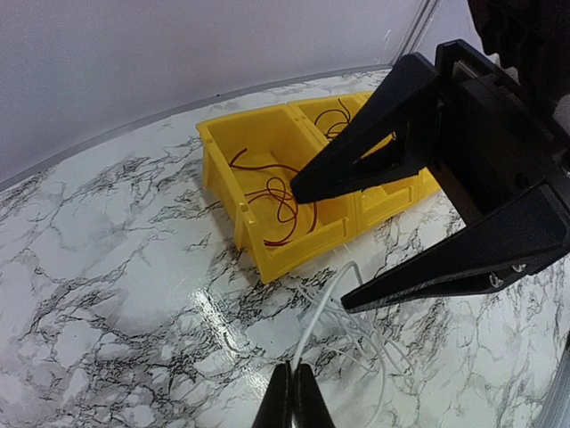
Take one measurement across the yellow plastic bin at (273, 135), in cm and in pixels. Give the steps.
Actual span ≈ 18.0 cm
Edges: (237, 113), (313, 257)
Apparent span = √((313 − 237)² + (257 − 113)²) = 163 px
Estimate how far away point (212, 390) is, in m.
0.242
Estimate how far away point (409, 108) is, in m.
0.111
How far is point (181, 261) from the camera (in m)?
0.302
